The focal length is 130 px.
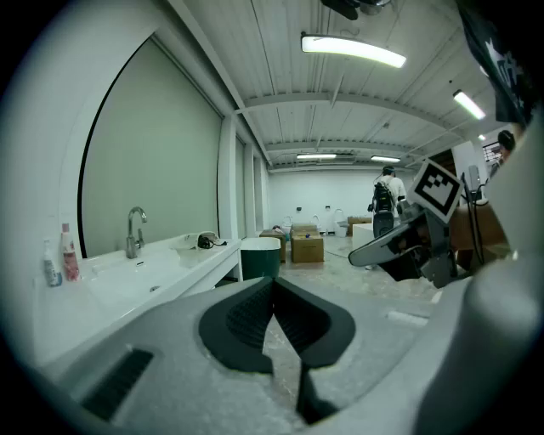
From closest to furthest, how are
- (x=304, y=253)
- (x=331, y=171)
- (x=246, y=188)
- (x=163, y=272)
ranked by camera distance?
(x=163, y=272)
(x=304, y=253)
(x=246, y=188)
(x=331, y=171)

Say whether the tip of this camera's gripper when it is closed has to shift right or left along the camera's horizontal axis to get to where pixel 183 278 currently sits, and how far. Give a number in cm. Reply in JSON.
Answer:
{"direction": "left", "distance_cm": 30.2}

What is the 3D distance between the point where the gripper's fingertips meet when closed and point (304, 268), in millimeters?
2232

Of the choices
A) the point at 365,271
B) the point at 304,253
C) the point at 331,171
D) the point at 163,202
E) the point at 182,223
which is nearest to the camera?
the point at 163,202

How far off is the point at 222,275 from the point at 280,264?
185.7 centimetres

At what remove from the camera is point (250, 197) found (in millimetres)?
2851

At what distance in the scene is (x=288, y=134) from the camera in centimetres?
299.4

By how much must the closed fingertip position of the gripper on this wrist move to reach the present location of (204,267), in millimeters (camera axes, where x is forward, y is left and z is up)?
(359, 284, -158)

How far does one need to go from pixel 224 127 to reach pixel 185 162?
108.7cm

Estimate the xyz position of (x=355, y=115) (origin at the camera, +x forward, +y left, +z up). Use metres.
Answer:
(2.011, -1.760, 2.122)

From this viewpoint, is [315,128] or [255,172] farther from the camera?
[255,172]

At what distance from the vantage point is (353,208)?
4.68 metres

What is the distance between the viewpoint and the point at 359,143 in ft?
10.03

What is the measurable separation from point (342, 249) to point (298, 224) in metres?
1.34

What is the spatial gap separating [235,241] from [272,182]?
4.42 m

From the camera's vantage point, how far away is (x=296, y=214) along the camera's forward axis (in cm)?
495.9

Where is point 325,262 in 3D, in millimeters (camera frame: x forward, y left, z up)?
(2268, -1010, -910)

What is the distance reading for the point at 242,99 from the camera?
1.70 meters

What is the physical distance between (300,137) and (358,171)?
3175 mm

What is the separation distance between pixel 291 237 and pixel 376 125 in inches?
132.32

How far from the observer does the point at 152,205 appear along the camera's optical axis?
0.75 metres

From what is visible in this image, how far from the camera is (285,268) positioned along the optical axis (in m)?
2.15

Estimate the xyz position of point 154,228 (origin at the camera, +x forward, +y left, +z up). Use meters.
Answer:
(0.754, 0.875, -0.094)

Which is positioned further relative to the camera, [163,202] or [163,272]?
[163,202]

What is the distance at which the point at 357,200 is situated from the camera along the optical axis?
464.2cm

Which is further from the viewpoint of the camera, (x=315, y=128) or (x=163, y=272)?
(x=315, y=128)

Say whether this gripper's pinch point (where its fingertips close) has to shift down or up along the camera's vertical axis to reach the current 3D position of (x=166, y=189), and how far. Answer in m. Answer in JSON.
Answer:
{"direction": "up", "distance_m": 0.273}
